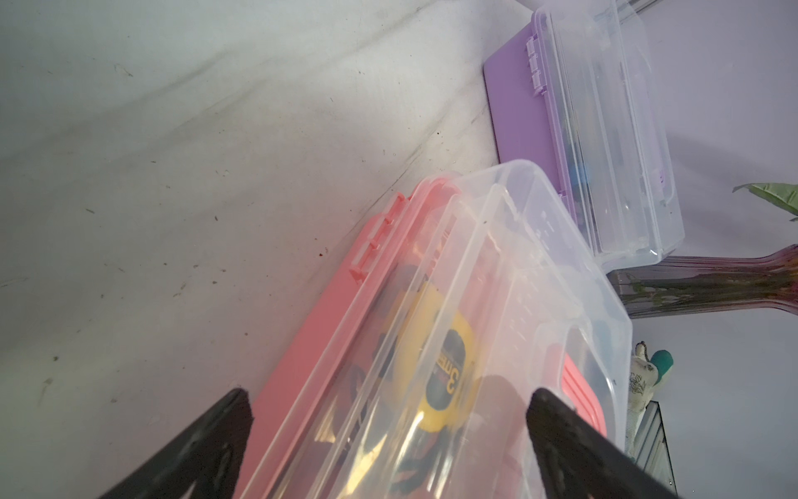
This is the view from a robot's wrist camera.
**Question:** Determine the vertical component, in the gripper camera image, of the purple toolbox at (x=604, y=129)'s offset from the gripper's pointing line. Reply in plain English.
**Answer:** Target offset 5.9 cm up.

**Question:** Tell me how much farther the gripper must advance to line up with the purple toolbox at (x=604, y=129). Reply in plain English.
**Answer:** Approximately 23.9 cm.

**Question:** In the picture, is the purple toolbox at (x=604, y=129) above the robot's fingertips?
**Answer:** Yes.

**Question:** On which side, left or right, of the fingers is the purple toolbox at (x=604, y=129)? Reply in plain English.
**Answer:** Right for the purple toolbox at (x=604, y=129).

